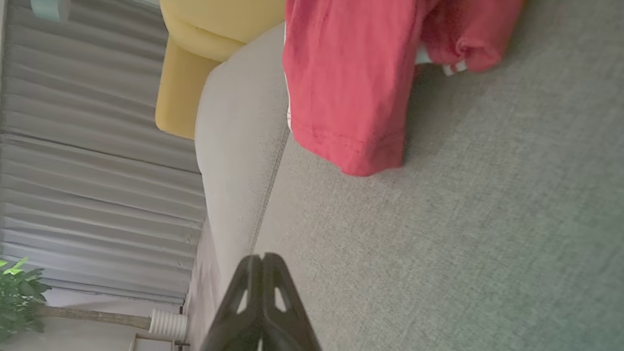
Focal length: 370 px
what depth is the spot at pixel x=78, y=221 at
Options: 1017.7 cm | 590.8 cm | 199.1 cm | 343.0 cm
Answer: 343.0 cm
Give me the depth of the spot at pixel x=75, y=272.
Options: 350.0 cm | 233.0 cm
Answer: 350.0 cm
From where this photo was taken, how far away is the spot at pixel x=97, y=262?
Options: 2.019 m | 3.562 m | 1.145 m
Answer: 3.562 m
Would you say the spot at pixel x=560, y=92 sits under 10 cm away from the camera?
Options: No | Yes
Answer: No
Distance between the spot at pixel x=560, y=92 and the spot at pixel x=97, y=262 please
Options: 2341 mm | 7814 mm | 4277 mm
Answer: 4277 mm
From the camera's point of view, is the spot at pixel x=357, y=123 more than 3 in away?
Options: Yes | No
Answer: Yes
